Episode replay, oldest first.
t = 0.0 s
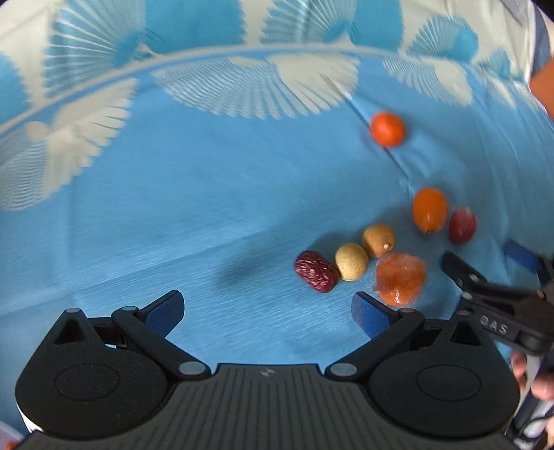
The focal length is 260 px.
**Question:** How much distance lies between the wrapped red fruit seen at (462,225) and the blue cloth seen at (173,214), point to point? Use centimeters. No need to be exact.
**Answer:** 24 centimeters

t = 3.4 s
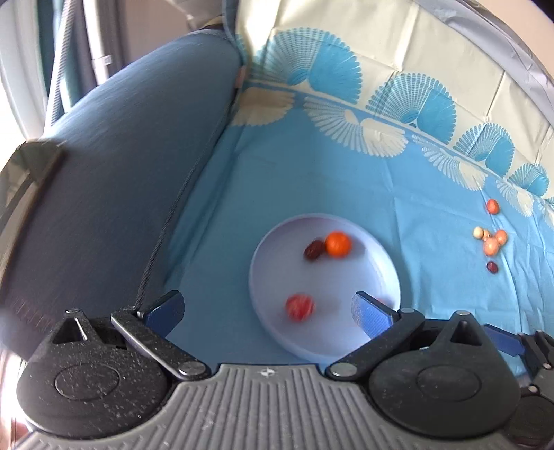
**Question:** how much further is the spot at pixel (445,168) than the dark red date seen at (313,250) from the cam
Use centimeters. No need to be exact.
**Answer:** 19 centimeters

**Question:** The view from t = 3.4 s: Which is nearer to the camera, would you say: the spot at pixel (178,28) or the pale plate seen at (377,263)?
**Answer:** The pale plate seen at (377,263)

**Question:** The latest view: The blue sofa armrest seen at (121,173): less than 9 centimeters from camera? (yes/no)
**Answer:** No

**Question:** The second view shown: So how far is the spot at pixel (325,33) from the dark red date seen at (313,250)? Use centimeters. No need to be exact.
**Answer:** 47 centimeters

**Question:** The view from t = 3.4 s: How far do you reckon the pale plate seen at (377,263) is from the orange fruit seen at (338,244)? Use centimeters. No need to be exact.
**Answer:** 7 centimeters

